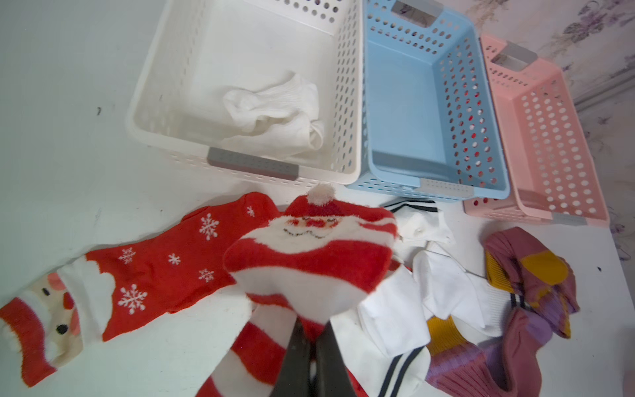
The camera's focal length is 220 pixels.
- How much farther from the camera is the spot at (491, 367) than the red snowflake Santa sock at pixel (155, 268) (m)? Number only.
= 0.09
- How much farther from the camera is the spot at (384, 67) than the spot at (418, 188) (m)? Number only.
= 0.15
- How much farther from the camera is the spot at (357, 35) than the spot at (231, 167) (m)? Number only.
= 0.09
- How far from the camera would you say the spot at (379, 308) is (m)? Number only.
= 0.26
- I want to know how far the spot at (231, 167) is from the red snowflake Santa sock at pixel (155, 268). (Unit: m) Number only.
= 0.12
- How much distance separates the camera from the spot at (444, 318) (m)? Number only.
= 0.29
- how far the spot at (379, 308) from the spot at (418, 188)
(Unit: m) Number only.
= 0.14
